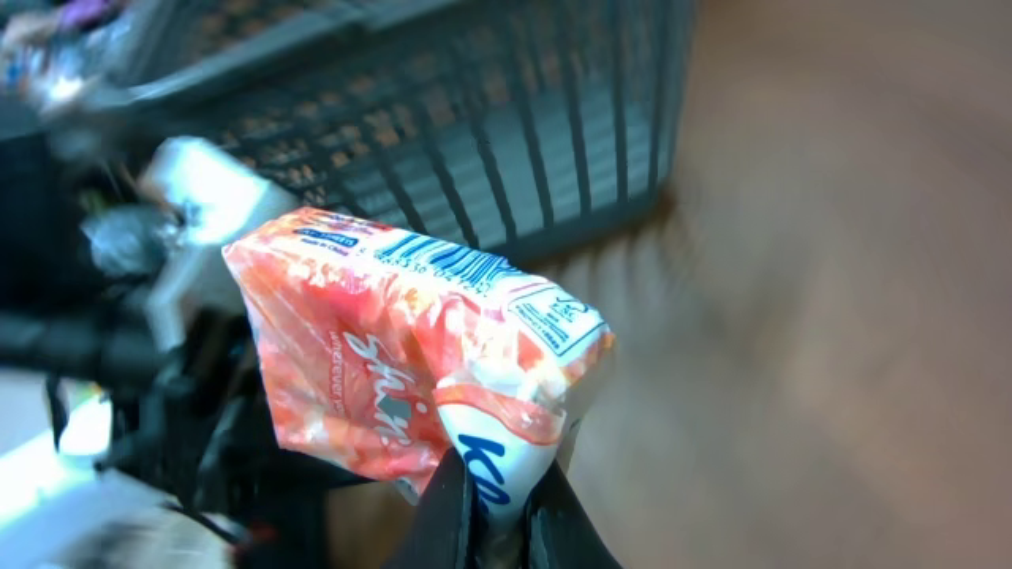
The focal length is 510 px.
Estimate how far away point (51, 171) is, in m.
0.208
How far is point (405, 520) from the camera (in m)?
0.374
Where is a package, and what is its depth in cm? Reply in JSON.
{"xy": [413, 332], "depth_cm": 9.4}
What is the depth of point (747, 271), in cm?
42.3
